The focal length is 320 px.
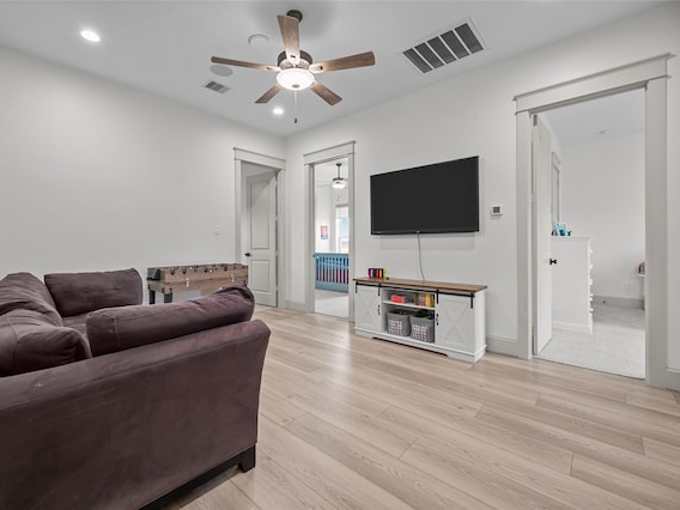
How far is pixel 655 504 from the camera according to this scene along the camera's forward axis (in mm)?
1462

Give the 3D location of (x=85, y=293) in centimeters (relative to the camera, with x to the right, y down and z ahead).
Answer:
(-254, 39, 301)

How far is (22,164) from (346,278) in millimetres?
5883

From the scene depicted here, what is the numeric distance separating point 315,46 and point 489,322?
132 inches

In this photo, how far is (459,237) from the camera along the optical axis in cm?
372

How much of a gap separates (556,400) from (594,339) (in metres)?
2.02

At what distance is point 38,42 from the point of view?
2925 millimetres

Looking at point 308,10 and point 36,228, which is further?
point 36,228

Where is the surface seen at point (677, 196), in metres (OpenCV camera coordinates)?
(2.60, -0.45, 2.58)

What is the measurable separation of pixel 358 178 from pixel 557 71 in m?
2.45

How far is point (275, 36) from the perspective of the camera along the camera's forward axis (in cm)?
292

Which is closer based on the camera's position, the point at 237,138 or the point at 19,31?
the point at 19,31

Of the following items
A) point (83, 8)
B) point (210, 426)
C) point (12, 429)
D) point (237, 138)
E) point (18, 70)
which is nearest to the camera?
point (12, 429)

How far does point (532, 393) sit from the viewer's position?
8.28 feet

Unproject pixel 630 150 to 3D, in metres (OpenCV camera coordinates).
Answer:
(4.89, -1.77, 5.59)

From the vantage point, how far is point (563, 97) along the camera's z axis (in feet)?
10.0

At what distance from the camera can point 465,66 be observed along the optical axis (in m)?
3.50

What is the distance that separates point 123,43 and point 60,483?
12.0 ft

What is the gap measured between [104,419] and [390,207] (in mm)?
3676

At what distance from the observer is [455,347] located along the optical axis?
329 cm

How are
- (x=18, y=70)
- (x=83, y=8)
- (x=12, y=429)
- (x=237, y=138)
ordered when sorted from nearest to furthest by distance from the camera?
(x=12, y=429) → (x=83, y=8) → (x=18, y=70) → (x=237, y=138)

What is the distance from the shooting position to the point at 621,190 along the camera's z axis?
18.7 ft

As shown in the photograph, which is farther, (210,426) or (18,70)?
(18,70)
